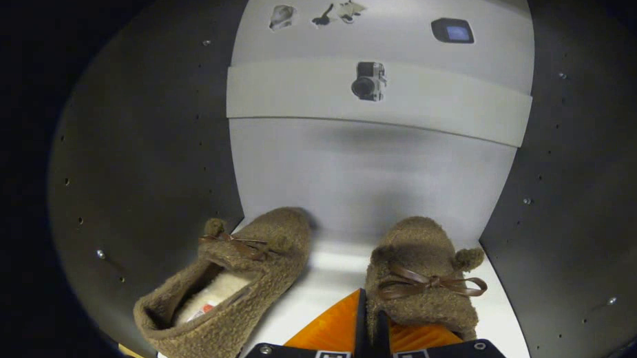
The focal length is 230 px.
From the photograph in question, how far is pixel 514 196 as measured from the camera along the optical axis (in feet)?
0.58

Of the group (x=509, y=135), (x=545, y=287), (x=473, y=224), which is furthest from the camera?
(x=473, y=224)

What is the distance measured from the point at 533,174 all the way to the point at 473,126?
8.6 cm

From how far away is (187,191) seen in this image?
0.20m

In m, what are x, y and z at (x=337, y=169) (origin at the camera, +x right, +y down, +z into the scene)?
(0.021, -0.012, 0.247)

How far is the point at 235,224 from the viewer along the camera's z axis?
0.29 metres

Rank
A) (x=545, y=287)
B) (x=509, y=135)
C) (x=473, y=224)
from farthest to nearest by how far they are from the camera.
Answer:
(x=473, y=224), (x=509, y=135), (x=545, y=287)

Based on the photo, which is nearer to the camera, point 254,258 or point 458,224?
point 254,258

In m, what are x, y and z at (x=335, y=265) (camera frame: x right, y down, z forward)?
(0.015, 0.108, 0.231)

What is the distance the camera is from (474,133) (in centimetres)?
18.9

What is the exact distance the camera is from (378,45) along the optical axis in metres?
0.18

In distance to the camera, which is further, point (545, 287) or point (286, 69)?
point (286, 69)

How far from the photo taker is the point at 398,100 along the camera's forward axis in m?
0.20

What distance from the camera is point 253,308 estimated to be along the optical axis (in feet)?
0.42

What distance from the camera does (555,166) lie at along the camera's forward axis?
11.3 cm

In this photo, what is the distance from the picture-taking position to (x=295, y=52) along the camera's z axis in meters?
0.20

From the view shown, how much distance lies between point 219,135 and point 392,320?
0.26 m

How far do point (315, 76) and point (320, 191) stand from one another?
0.483 feet

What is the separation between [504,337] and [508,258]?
10.3cm

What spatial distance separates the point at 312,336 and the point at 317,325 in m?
0.01

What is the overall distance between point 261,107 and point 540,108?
0.30m

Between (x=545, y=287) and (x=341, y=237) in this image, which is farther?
(x=341, y=237)

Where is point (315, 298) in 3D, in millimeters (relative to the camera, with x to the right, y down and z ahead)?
(-9, 128, 186)
